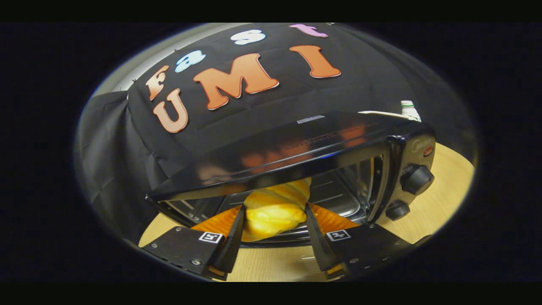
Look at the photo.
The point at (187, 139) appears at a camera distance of 667 mm.
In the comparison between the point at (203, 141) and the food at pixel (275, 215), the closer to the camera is the food at pixel (275, 215).
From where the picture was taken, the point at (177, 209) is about 177 mm away.
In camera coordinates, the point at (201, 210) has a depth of 227 mm.
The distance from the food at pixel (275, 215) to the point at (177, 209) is 179 mm.
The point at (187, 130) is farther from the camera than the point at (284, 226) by 525 mm.
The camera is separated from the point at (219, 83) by 525 mm.
